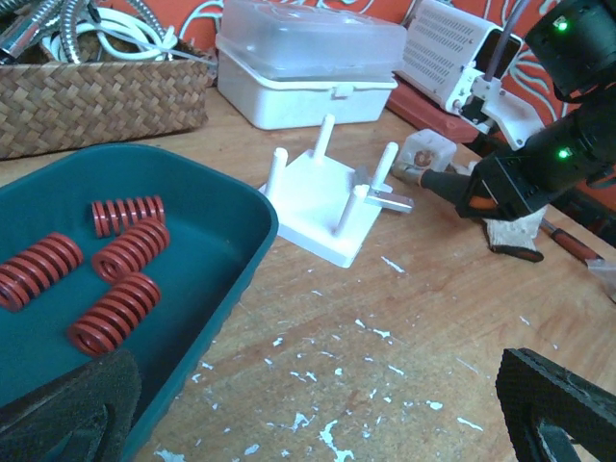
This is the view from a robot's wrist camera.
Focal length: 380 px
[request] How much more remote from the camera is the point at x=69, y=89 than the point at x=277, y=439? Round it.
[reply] 11 centimeters
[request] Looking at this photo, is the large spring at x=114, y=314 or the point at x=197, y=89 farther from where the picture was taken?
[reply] the point at x=197, y=89
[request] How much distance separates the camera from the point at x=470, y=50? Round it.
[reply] 60 centimeters
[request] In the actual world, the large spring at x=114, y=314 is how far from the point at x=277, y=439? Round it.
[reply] 13 centimeters
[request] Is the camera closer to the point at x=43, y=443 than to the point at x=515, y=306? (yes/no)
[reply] yes
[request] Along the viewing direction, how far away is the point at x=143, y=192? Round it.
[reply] 32 centimeters
